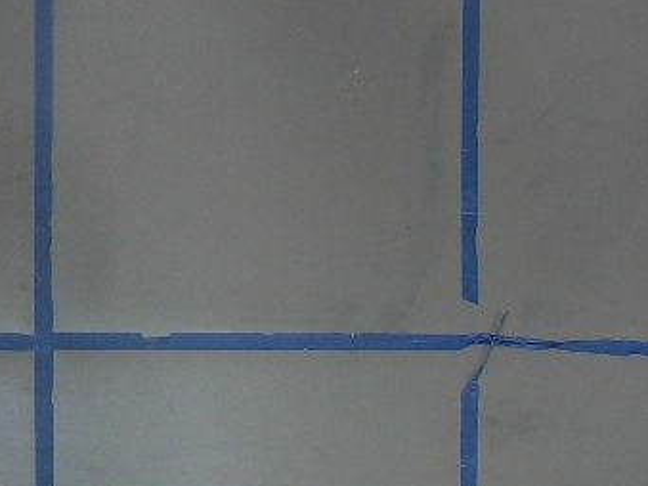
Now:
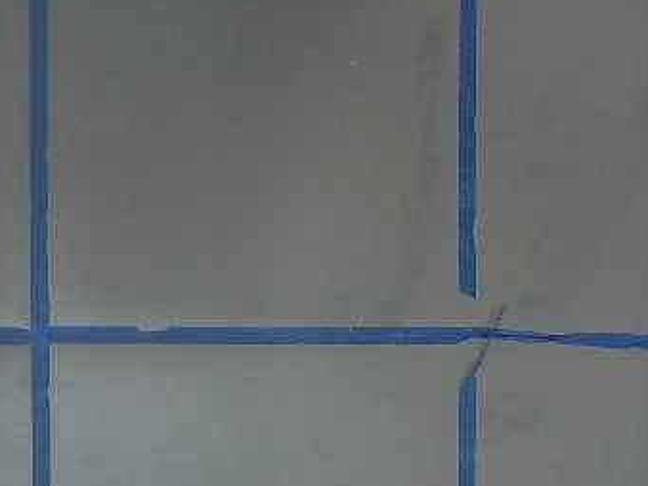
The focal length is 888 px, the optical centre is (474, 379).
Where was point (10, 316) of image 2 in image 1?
[14, 322]
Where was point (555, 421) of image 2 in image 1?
[557, 428]
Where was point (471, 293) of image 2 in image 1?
[473, 300]
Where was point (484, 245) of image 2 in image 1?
[486, 252]
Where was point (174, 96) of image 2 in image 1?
[179, 103]
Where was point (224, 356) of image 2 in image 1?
[227, 362]
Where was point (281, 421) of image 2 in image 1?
[284, 427]
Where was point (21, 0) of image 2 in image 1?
[27, 8]
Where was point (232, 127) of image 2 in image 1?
[235, 134]
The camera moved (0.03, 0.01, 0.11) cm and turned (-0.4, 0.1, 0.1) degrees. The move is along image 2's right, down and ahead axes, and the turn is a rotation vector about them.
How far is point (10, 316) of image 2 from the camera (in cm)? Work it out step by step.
Same point in image 1: (14, 322)
Lens distortion: small
With the camera's turn undone = (14, 322) rotated by (0.4, -0.1, -0.1) degrees = (12, 317)
Disparity in x = 12 - 10 = 2 px, too small to triangulate
Depth ≈ 50.2 cm
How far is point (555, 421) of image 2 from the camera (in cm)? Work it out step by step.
Same point in image 1: (557, 428)
Lens distortion: small
With the camera's turn undone = (557, 428) rotated by (0.4, -0.1, -0.1) degrees = (555, 422)
Disparity in y = 422 - 421 = 1 px, too small to triangulate
Depth ≈ 53.6 cm
